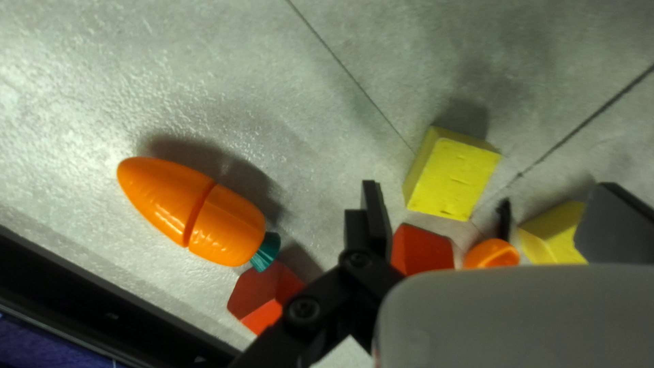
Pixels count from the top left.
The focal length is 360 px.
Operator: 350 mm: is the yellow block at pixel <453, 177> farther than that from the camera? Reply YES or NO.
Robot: NO.
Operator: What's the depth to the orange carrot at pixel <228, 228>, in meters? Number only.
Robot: 0.163
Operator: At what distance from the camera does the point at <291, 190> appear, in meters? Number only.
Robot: 0.197
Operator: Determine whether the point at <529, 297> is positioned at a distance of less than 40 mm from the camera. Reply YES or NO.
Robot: NO.
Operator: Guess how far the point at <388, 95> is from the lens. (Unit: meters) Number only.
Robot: 0.185
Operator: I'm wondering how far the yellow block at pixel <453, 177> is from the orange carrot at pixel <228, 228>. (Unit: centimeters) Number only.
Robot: 11.1
